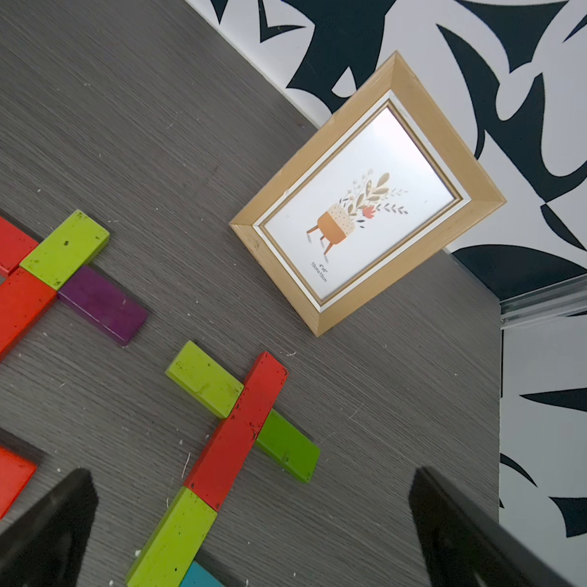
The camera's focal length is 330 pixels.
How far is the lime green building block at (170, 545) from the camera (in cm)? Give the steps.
Real size ≈ 3.2 cm
Edge pixels: (152, 534), (192, 559)
Size in the image = sqrt((192 - 152)^2 + (559 - 534)^2) = 47 px
Depth = focal length * real size / size in the image = 330 * 3.2 / 47 = 22.5 cm
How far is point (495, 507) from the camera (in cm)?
39.3
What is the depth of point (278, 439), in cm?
27.7
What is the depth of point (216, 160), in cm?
36.5
